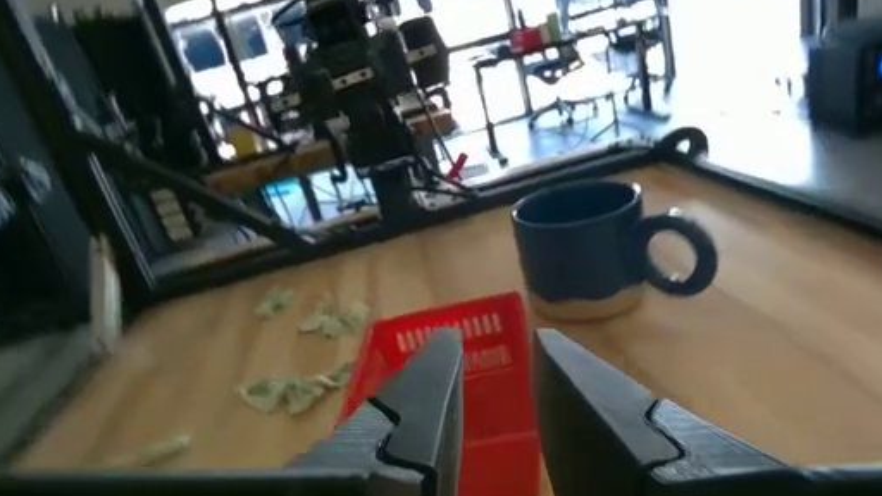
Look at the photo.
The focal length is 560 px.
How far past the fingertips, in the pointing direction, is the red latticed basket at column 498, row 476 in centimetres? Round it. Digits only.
13

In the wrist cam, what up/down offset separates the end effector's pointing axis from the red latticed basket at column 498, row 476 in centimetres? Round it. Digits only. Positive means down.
+14

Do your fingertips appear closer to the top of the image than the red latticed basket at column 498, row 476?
yes

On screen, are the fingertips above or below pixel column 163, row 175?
below

